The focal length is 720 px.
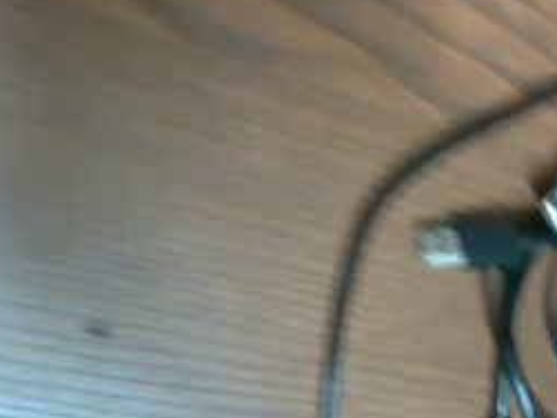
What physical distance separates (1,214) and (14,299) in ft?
0.070

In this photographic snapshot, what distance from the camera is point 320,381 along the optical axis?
221 mm

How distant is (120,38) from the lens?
0.191 meters

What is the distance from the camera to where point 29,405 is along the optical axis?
196 millimetres

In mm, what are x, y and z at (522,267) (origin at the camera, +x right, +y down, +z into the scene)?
(81, 20, 231)

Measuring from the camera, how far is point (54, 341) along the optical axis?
19.6 centimetres

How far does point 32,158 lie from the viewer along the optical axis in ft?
0.620

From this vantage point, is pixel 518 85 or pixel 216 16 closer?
pixel 216 16

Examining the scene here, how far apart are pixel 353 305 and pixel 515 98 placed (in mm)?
86

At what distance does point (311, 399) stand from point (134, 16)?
0.119 meters

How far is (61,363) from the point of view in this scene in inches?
7.77

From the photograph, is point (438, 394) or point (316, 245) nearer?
point (316, 245)

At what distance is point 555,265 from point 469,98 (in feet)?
0.226

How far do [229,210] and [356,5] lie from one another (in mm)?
69

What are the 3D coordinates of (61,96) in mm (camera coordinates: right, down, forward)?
(-52, -27, 189)

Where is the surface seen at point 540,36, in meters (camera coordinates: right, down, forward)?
(0.086, -0.057, 0.228)

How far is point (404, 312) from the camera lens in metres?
0.226

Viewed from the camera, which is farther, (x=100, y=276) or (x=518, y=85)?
(x=518, y=85)

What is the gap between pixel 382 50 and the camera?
0.697ft

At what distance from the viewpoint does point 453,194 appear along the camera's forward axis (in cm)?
22.6

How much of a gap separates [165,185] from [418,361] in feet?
0.322
